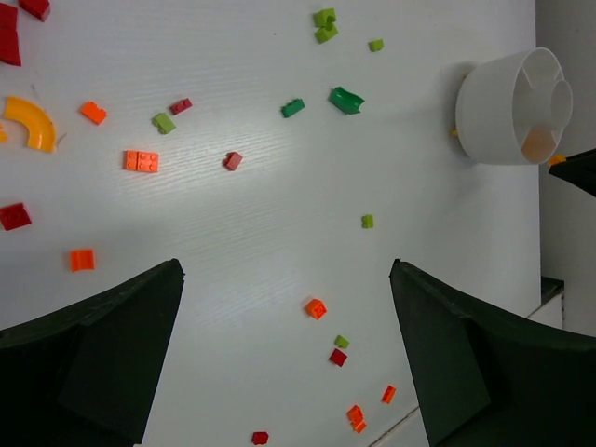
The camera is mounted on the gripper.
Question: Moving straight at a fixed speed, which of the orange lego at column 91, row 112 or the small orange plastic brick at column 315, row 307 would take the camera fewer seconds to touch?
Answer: The orange lego

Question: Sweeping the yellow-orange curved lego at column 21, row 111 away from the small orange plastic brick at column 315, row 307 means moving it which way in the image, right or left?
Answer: Left

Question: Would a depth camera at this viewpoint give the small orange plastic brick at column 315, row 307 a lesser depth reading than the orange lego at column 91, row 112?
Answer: No

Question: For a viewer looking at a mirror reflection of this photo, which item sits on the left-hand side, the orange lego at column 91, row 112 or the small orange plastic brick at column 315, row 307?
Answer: The small orange plastic brick

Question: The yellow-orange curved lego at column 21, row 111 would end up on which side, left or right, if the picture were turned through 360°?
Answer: Left

